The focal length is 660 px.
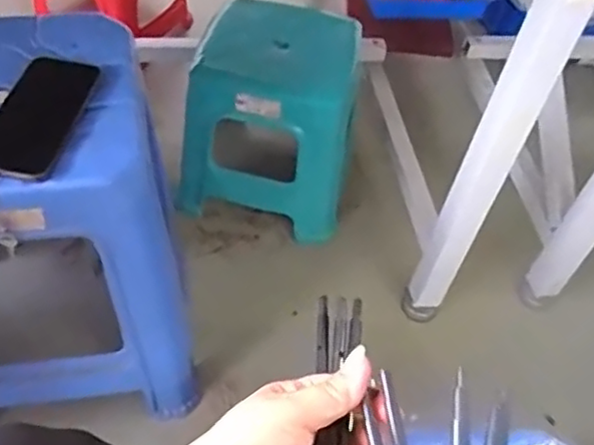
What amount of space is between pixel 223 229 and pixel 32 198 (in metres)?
0.552

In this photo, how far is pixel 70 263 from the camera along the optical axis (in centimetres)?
105.0

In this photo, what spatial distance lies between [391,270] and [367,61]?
38.9 centimetres

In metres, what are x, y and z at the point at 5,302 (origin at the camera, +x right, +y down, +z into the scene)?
(-0.461, 0.126, 1.014)

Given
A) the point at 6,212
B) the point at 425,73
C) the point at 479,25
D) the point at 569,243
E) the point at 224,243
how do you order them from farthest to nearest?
the point at 425,73 → the point at 479,25 → the point at 224,243 → the point at 569,243 → the point at 6,212

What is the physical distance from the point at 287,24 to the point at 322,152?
20.6 centimetres

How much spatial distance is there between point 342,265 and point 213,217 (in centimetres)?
23.6

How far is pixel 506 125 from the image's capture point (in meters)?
0.764

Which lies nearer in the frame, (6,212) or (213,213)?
(6,212)

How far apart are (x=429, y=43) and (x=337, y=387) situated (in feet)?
3.687

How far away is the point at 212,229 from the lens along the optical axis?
3.708 ft

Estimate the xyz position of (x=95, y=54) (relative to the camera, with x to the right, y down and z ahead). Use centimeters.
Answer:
(-22.0, -18.3, 71.7)

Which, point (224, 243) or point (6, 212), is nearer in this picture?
point (6, 212)

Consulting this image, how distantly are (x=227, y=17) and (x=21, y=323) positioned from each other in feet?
1.884

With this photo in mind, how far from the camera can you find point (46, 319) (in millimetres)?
1015

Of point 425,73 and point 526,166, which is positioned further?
point 425,73

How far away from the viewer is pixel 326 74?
98.4 centimetres

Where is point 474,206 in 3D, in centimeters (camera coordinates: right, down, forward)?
(22.3, -1.9, 85.5)

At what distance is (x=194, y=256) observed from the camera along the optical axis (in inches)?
42.69

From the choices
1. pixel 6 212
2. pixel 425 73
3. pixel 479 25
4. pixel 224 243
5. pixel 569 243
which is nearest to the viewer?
pixel 6 212

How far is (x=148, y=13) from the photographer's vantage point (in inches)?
53.98

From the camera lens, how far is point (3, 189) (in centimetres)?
57.9

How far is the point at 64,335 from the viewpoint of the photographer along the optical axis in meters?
1.021
